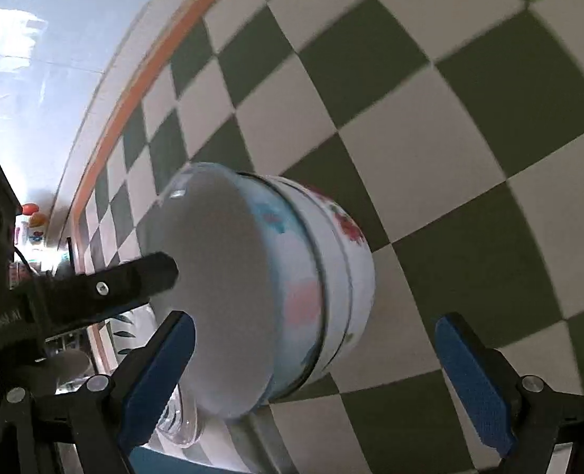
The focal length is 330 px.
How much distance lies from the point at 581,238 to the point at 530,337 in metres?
0.057

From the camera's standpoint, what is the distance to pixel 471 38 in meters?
0.139

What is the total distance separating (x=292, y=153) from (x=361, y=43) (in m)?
0.091

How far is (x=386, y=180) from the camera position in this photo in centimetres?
18.0

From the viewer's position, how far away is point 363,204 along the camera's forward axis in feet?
0.623

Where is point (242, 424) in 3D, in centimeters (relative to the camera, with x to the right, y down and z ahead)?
(-5.0, 17.7, 27.1)

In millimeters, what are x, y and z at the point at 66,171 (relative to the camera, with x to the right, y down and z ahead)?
(-474, -131, 555)

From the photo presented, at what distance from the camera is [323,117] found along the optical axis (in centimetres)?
20.6

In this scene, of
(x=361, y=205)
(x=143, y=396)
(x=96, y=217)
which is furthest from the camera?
(x=96, y=217)

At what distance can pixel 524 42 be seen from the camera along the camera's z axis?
0.393 ft

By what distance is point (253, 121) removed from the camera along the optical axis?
0.247m

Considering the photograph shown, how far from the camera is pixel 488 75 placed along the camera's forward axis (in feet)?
0.449

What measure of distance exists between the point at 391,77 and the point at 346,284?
12.9 cm

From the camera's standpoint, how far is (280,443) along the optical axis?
0.242m

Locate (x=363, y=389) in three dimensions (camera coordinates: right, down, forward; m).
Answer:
(0.045, 0.100, 0.193)

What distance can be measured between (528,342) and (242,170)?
231 millimetres

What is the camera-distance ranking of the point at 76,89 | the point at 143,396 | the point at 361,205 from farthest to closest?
the point at 76,89
the point at 361,205
the point at 143,396

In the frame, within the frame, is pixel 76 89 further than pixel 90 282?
Yes

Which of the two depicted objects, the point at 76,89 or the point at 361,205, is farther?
the point at 76,89

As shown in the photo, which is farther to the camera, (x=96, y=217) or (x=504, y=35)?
(x=96, y=217)

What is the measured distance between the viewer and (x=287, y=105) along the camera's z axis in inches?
8.87

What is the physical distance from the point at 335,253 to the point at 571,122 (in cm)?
13.8

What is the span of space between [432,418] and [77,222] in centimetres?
72.4
